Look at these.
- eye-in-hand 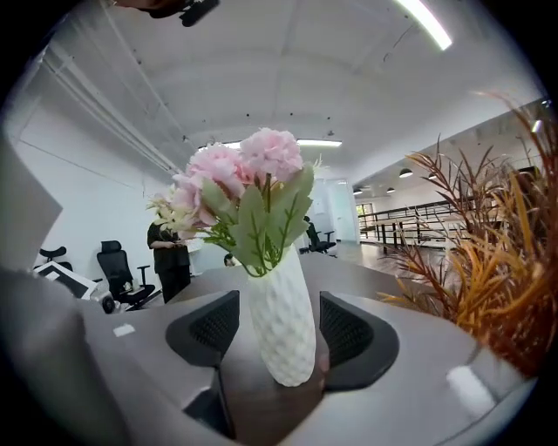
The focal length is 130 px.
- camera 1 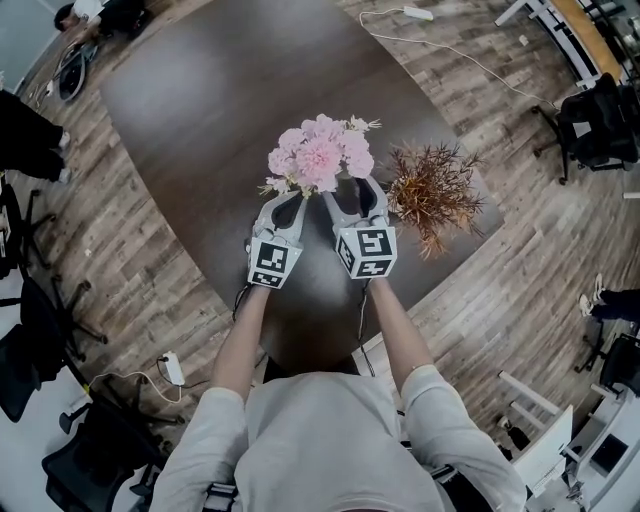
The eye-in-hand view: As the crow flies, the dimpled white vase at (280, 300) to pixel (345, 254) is 11.4 ft.
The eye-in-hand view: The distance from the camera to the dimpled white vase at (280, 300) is 0.4 ft.
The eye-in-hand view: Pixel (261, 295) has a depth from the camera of 0.4 ft.
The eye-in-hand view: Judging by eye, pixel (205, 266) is 10.8 ft from the camera.
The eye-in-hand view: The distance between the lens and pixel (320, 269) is 2.0 ft.
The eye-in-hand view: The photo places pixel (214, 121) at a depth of 7.7 ft.
